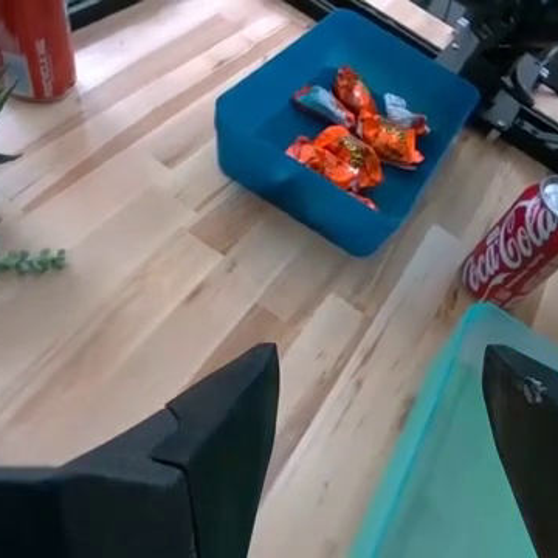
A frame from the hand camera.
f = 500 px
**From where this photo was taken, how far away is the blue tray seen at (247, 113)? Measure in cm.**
47.6 centimetres.

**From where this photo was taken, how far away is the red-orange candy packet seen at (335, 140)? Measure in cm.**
49.1 centimetres.

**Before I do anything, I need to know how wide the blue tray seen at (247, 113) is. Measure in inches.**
8.1 inches.

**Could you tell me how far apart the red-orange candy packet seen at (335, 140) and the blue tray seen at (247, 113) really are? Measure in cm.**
8.8 centimetres.

